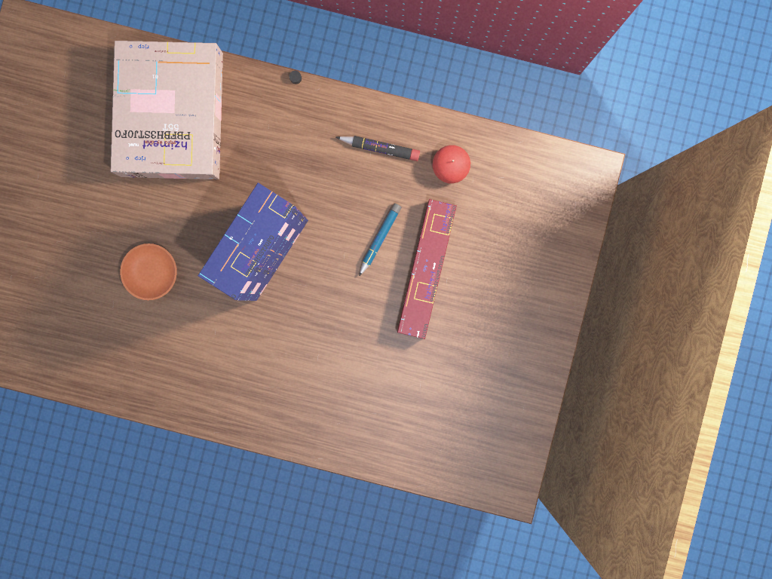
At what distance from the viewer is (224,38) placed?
2.223m

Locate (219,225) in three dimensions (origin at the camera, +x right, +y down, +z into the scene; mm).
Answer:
(-267, -102, 1440)

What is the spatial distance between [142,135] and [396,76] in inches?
38.25

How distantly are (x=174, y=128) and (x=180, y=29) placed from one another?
0.945 m

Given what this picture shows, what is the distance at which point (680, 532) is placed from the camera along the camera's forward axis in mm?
1019

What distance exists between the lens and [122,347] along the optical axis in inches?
56.58

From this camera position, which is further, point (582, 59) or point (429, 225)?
point (582, 59)

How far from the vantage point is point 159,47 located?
1.386 metres

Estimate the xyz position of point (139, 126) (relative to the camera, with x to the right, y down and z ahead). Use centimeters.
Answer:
(-37.8, -25.1, 138.4)

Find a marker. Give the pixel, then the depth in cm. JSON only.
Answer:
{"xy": [381, 147], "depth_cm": 142.5}

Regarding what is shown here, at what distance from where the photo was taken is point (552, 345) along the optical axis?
1.437 meters

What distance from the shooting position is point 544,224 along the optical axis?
1440 mm

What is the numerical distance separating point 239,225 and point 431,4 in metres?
0.974

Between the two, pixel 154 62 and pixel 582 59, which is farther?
pixel 582 59

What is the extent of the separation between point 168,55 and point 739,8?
1505 mm

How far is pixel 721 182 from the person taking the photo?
45.92 inches

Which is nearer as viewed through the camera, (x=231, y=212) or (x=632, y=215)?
(x=231, y=212)

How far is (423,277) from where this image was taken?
1.401 m
